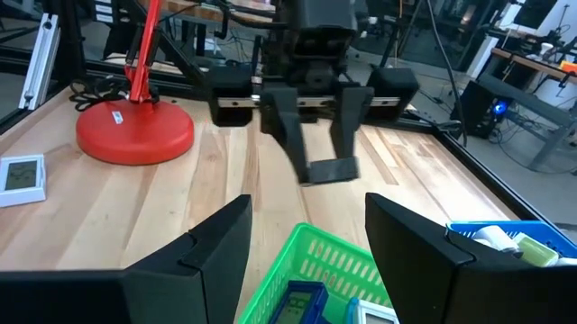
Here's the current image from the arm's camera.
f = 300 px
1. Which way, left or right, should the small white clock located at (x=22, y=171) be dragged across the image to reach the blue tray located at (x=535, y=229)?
Right.
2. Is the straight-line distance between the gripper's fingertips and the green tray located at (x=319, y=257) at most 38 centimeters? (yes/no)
Yes.
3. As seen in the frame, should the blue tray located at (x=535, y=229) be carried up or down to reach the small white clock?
Up.
